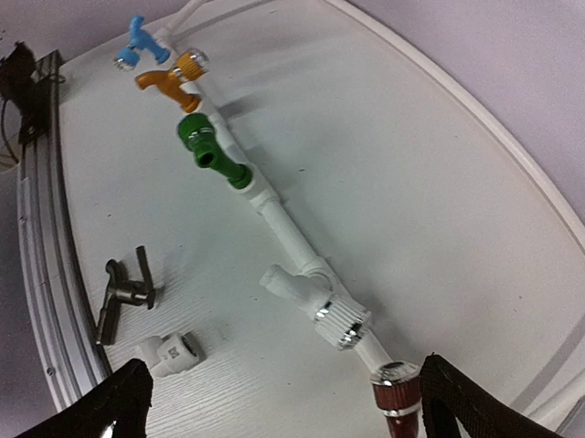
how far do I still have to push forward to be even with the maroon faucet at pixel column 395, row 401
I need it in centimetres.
roughly 5.0 centimetres
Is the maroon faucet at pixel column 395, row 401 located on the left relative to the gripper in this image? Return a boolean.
false
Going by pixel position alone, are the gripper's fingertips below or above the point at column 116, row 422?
above
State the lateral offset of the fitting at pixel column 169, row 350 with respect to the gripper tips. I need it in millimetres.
left: 122 millimetres
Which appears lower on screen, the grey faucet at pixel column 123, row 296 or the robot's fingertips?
the robot's fingertips
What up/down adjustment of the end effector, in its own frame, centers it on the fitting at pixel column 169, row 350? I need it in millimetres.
down: 164 millimetres
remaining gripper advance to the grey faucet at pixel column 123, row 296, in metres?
roughly 0.192 metres
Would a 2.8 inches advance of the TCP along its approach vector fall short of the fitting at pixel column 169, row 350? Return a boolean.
true
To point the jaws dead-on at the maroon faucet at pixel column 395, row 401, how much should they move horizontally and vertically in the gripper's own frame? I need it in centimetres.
right: 7.5 centimetres / down: 11.2 centimetres
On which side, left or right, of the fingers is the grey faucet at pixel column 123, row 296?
left
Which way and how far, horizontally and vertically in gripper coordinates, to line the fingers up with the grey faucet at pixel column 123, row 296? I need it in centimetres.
left: 19.0 centimetres / down: 13.7 centimetres
